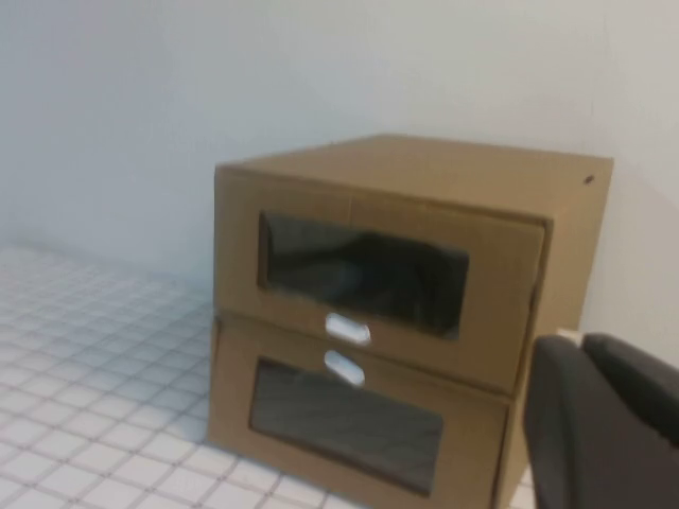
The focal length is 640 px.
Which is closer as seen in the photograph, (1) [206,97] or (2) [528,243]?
(2) [528,243]

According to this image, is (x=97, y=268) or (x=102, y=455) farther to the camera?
(x=97, y=268)

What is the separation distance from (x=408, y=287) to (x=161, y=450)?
0.999ft

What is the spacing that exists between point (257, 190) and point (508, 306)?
0.220 metres

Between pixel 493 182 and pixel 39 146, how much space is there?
0.926 m

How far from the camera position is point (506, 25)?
0.747 meters

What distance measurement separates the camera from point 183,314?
37.47 inches

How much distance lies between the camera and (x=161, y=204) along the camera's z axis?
1082mm

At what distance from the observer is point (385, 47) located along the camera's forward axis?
81.7cm

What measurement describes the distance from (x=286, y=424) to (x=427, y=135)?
0.438 meters

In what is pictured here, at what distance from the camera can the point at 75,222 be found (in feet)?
3.876

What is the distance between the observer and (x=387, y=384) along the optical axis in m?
0.519

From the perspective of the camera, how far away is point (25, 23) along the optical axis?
110.3cm

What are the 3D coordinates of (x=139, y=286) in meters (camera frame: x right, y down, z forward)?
(-0.312, 0.030, 1.054)

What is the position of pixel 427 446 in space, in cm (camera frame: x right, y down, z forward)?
(7.8, 14.3, 51.3)

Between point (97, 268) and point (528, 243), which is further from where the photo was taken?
point (97, 268)

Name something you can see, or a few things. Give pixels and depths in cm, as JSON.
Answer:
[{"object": "plain pale wall", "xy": [160, 95], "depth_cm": 101.5}]

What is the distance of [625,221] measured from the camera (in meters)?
0.757
